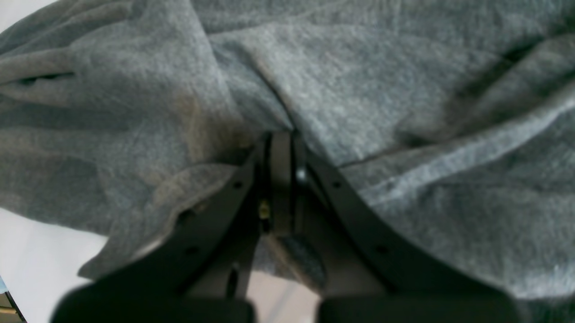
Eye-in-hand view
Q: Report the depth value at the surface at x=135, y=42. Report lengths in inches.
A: 5.1 inches
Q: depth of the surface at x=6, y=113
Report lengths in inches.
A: 6.4 inches
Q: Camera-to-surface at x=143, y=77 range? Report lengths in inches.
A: 4.8 inches
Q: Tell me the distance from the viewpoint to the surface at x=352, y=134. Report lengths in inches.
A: 4.5 inches
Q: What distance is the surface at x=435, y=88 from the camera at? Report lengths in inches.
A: 4.4 inches
